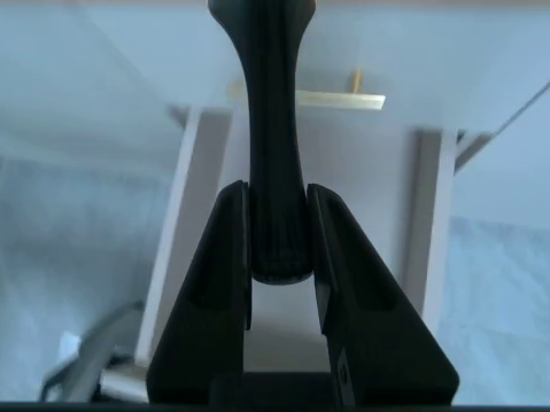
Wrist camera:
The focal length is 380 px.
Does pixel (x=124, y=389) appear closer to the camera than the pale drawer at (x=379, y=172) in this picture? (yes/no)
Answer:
yes
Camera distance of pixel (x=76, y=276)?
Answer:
roughly 110.8 cm
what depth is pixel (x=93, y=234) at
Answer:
roughly 111.6 cm
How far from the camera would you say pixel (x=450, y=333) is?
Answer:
roughly 93.4 cm
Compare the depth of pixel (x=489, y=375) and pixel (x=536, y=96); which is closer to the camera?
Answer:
pixel (x=536, y=96)
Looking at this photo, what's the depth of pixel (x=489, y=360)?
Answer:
roughly 91.5 cm
